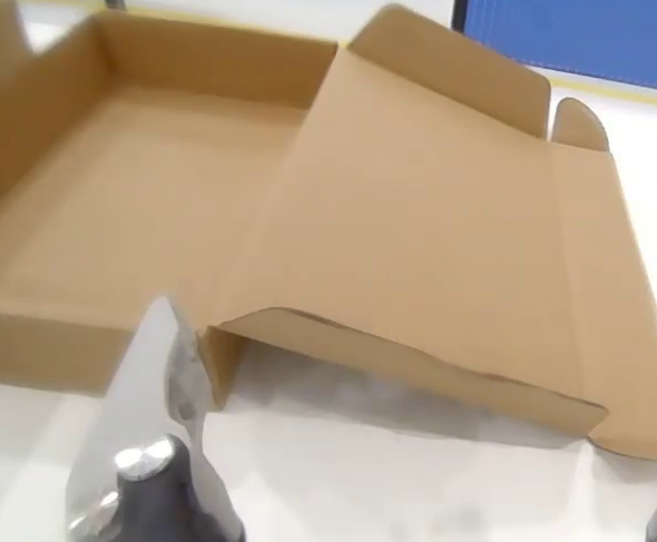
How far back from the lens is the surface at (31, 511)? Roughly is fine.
28 cm
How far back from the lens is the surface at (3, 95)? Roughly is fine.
43 cm
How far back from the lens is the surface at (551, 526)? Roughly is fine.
25 cm
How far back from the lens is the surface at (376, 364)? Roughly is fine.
25 cm
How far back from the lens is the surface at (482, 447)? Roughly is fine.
28 cm
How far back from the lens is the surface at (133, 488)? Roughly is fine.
8 cm
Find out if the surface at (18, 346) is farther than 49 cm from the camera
no
